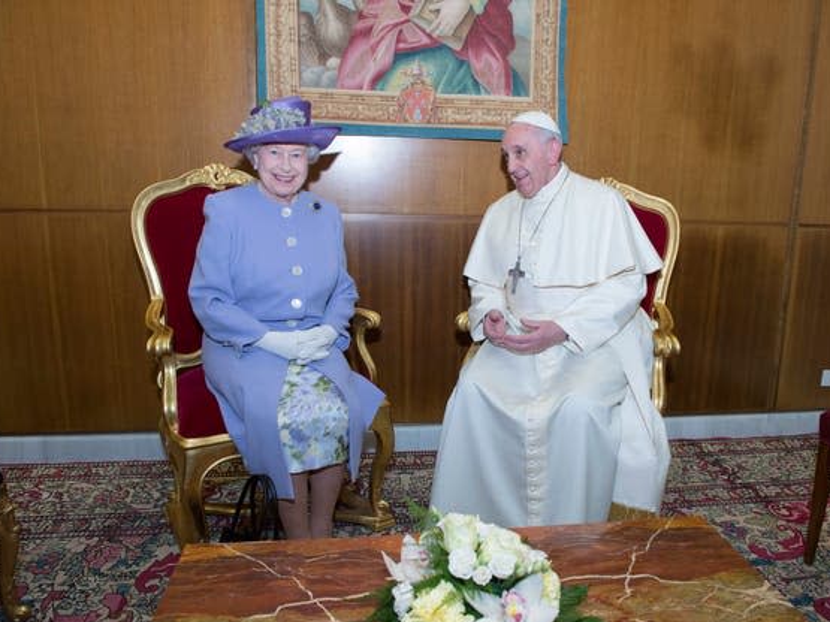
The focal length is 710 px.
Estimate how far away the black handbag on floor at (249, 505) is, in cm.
255.9
